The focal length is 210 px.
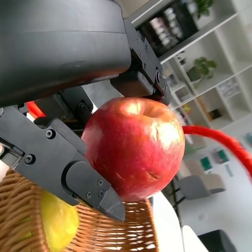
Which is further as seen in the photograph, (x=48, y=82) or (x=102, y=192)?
(x=102, y=192)

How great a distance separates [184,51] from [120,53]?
3437 millimetres

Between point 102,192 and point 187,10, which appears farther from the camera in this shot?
point 187,10

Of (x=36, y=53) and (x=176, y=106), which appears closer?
(x=36, y=53)

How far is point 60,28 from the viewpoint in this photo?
0.066 metres

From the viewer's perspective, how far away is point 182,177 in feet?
8.646

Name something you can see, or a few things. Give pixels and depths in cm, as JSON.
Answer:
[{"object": "apple", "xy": [135, 147], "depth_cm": 12.1}]

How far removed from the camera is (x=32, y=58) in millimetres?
61

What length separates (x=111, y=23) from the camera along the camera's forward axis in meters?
0.085

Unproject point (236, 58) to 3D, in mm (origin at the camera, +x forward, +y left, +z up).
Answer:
(3186, -1720, 1055)

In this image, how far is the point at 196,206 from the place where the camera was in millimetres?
2802

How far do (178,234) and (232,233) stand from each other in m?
2.155

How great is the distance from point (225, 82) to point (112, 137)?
3557 mm

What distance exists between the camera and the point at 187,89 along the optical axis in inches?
133.48

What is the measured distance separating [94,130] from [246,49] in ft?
11.582

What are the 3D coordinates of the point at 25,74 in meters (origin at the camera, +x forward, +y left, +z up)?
(0.062, 0.030, 0.015)

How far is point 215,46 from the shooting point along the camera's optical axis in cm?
315.0

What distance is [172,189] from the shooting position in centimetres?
327.2
